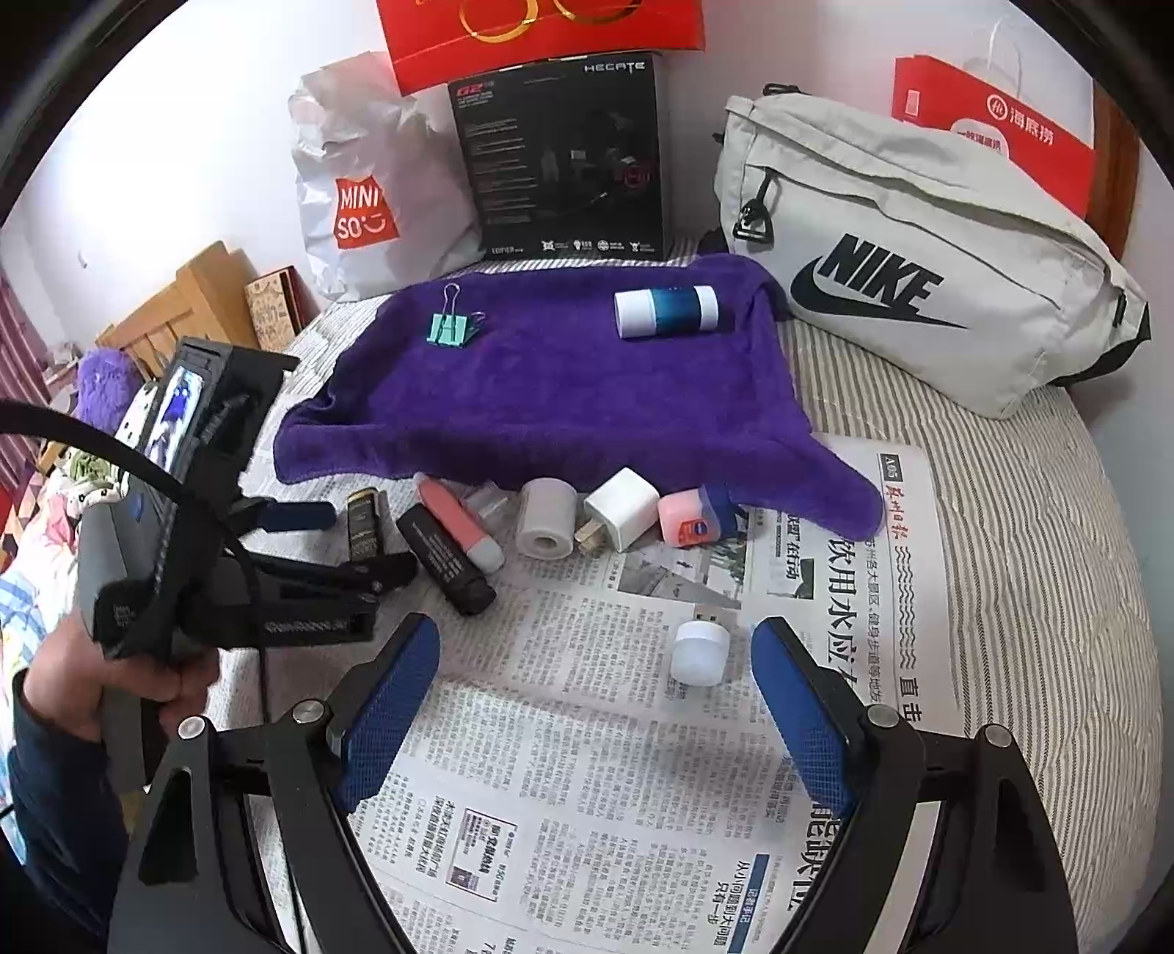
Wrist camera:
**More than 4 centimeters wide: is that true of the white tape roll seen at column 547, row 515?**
No.

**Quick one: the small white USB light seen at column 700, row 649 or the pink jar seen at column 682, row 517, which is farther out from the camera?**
The more distant is the pink jar.

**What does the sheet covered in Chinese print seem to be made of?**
Thin newsprint paper

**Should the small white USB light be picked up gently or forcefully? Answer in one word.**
Gently

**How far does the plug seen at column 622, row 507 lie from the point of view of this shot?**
Estimated at 21.4 centimeters.

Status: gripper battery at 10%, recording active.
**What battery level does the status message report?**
The gripper battery is at 10%.

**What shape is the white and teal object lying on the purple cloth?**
A short cylinder

